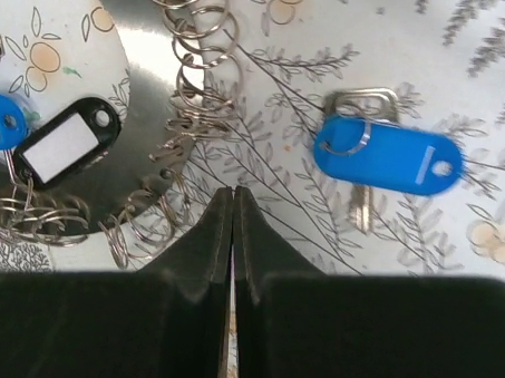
If I'm looking through this camera, how far away is the tiny shiny blue key seen at (360, 152)? 142 mm.
How wide must the gripper open to fit around the tiny shiny blue key seen at (360, 152)? 21 mm.
From the image, estimate how long the tiny shiny blue key seen at (360, 152) really is. 48 mm.
